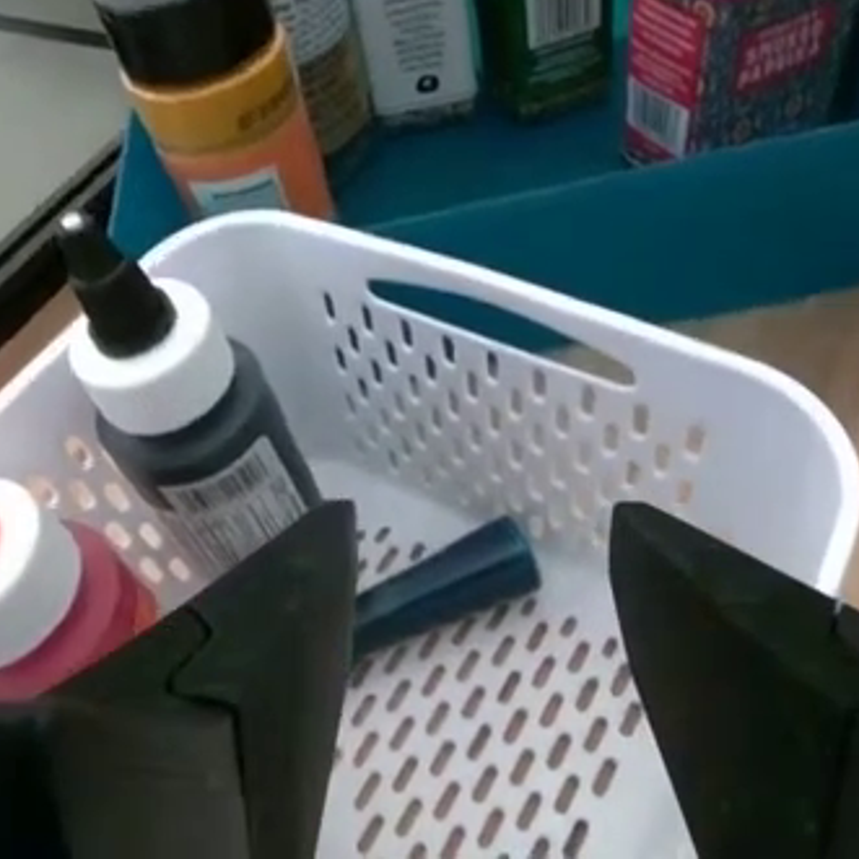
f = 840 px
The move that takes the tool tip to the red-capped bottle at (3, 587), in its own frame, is 2.8 inches left, 0.5 inches down and 0.4 inches forward.
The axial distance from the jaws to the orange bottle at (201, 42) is 5.3 inches.
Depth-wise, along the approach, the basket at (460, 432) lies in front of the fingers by 3.5 inches.
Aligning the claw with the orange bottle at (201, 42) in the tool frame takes 2.5 inches left and 2.7 inches up.
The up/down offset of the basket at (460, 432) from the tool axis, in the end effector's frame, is 0.8 inches down.
